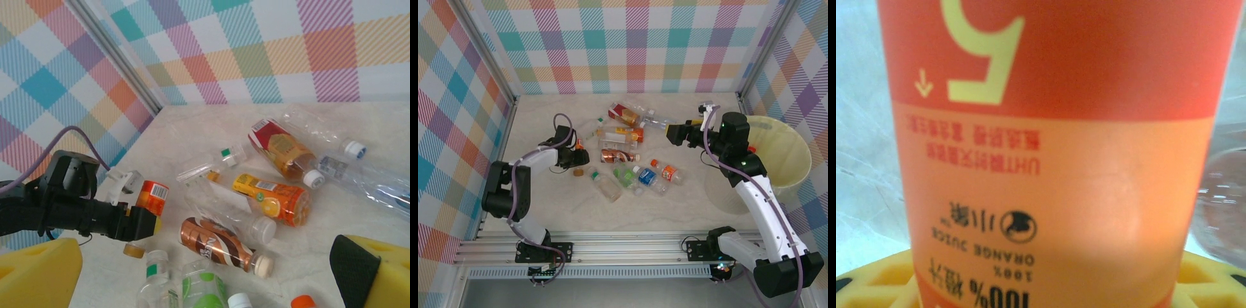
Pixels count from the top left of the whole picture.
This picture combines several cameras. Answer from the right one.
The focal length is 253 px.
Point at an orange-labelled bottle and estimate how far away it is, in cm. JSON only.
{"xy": [1054, 161], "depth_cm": 4.1}
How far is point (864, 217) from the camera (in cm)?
10.8
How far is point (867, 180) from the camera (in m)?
0.107
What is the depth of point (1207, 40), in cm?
4.1
